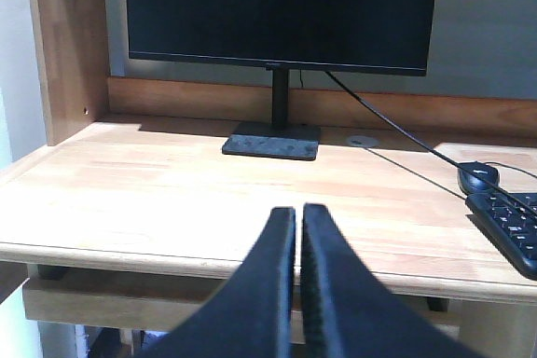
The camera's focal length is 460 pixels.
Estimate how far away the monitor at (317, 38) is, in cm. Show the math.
Physical size ≈ 53.1 cm
Edges: (129, 38), (429, 38)
Size in pixels = 429 − 129 = 300 px
Distance = focal length × physical size ÷ size in pixels = 460 × 53.1 ÷ 300 = 81.4 cm
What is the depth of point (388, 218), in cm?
63.5
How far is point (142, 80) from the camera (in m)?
1.01
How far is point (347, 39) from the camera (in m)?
0.82
